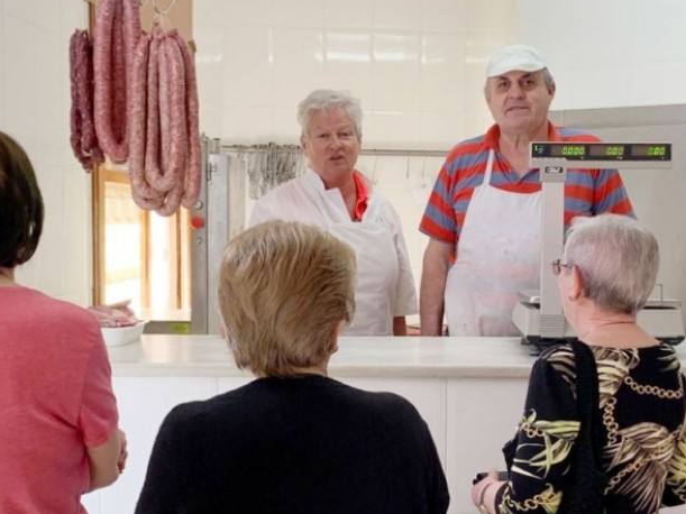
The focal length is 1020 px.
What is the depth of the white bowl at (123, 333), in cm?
307.0
